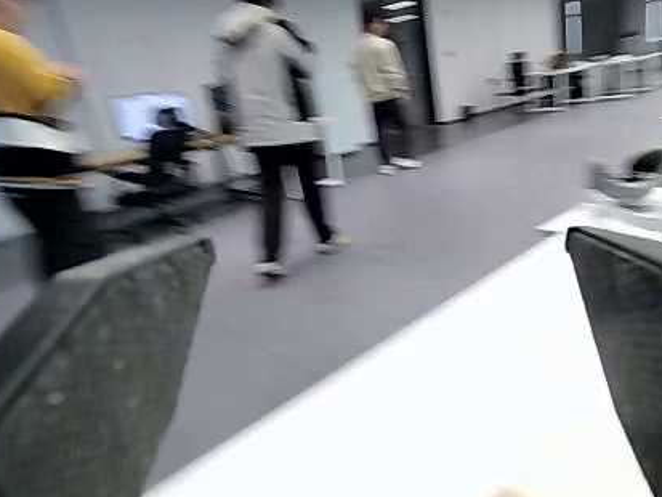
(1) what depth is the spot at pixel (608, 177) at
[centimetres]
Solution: Maybe 87.2 cm.
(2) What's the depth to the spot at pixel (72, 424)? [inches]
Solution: It's 2.5 in away.
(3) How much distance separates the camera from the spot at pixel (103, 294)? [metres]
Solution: It's roughly 0.067 m from the lens.
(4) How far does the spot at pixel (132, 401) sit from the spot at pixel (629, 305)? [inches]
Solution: Best guess: 3.0 in.
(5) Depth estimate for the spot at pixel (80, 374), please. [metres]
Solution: It's about 0.064 m away.
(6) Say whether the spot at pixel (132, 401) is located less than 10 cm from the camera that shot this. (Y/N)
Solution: Y
